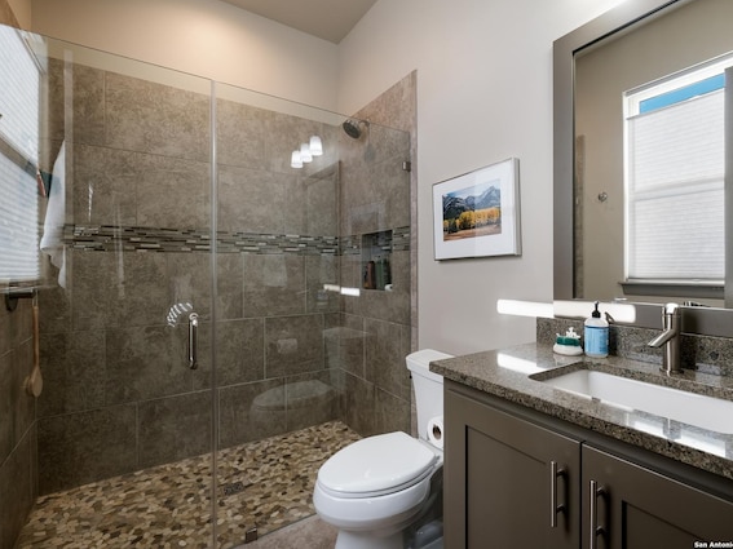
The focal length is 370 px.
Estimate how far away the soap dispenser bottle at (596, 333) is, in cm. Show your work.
Edges: (597, 301), (596, 357)
Physical span ≈ 17.9 cm
Apparent span = sqrt((597 - 596)^2 + (357 - 301)^2) = 56 px
Distance = focal length * physical span / apparent span = 370 * 17.9 / 56 = 118.3 cm
